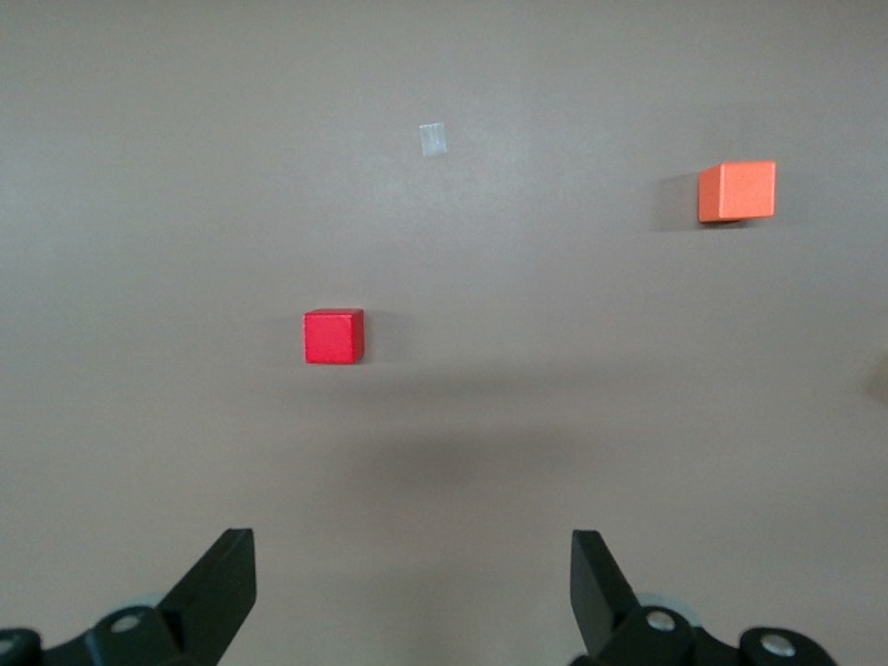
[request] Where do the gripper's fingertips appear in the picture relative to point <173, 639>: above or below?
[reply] Above.
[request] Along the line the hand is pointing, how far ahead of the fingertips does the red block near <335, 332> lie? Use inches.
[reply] 13.9 in forward.
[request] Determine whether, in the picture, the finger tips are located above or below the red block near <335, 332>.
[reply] Below.
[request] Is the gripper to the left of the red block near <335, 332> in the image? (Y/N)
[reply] N
